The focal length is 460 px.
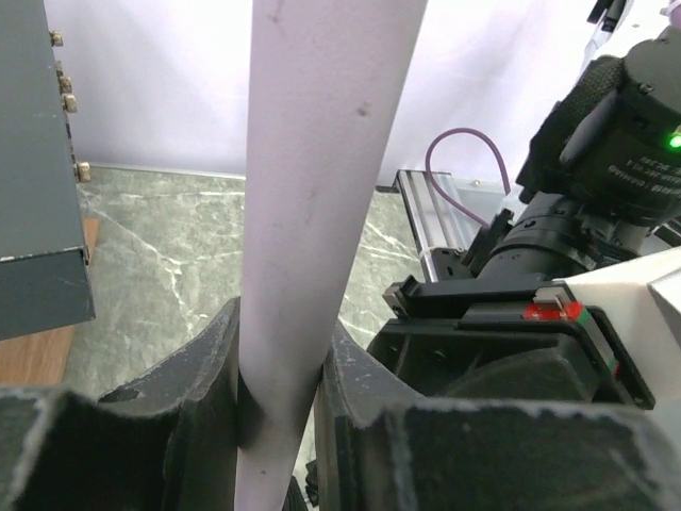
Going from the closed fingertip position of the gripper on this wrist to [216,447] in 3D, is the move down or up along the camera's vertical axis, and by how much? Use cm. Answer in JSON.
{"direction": "down", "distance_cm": 1.8}

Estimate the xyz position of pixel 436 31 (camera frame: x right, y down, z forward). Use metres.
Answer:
(0.129, -0.302, 0.630)

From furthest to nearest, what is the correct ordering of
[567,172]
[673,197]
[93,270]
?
[93,270] → [567,172] → [673,197]

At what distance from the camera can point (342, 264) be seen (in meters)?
0.083

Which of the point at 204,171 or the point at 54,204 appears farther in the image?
the point at 204,171

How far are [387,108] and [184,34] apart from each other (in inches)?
24.77

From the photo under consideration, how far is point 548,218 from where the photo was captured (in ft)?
0.738

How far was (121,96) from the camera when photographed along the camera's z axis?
64.0 cm

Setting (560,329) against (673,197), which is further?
(673,197)

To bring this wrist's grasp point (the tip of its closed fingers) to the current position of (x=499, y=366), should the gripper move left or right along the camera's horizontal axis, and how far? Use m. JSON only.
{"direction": "right", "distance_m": 0.073}

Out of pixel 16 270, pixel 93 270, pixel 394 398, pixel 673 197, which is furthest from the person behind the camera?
pixel 93 270

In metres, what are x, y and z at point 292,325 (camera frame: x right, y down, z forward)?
(-0.010, 0.014, 0.089)

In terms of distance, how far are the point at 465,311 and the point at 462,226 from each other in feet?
1.747

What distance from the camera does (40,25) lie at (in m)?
0.262

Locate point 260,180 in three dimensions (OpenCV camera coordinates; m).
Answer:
(-0.013, -0.012, 0.072)

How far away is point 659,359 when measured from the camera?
0.505 ft

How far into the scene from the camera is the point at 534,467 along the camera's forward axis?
0.032 meters

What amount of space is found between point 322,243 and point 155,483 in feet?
0.140

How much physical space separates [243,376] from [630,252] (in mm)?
188

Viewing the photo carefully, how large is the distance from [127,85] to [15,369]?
41.4 cm

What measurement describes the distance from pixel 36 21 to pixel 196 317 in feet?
1.057

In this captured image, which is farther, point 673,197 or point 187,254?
point 187,254

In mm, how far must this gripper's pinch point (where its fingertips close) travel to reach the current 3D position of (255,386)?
47

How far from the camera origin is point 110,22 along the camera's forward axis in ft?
1.868

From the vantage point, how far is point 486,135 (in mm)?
758

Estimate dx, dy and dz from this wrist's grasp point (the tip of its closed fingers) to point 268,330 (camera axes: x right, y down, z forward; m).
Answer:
(0.004, -0.003, -0.057)

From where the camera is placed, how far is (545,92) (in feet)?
2.338
